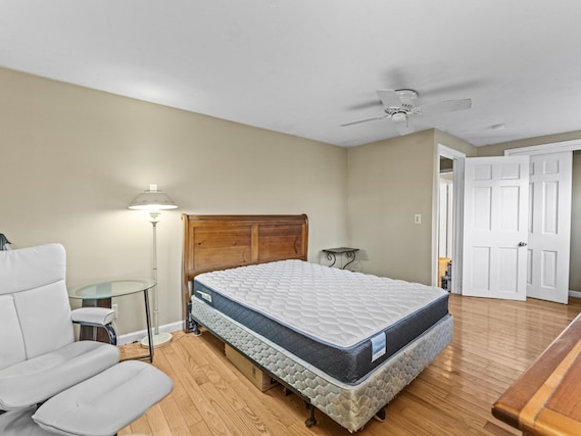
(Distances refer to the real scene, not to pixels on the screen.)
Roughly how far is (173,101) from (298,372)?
2685 millimetres

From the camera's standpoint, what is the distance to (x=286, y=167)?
4.16 m

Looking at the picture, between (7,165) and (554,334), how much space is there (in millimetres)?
5183

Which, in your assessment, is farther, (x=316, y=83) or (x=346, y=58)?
(x=316, y=83)

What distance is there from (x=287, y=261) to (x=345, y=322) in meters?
2.06

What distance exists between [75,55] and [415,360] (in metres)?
3.17

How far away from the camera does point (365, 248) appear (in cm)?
471

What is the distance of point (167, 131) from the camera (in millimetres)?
3066

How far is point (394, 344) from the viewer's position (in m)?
1.80

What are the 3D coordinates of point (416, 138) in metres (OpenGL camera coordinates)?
(1.73, 1.10, -3.97)

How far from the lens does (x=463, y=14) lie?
5.22 ft

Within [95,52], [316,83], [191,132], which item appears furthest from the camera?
[191,132]

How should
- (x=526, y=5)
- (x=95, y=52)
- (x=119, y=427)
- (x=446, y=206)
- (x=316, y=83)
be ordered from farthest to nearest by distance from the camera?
(x=446, y=206)
(x=316, y=83)
(x=95, y=52)
(x=526, y=5)
(x=119, y=427)

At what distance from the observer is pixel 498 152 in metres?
4.53

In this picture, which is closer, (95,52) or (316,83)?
(95,52)

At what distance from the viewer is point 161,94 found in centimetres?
274

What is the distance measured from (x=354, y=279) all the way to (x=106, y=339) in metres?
2.25

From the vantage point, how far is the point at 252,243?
372 cm

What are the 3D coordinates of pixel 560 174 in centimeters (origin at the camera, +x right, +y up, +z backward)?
(375, 61, -396)

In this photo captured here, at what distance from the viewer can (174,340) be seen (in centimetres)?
291

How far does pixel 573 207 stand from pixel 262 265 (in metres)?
4.60

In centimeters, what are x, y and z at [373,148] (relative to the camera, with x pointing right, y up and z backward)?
(131, 110, -456)

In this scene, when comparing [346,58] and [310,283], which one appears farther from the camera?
[310,283]
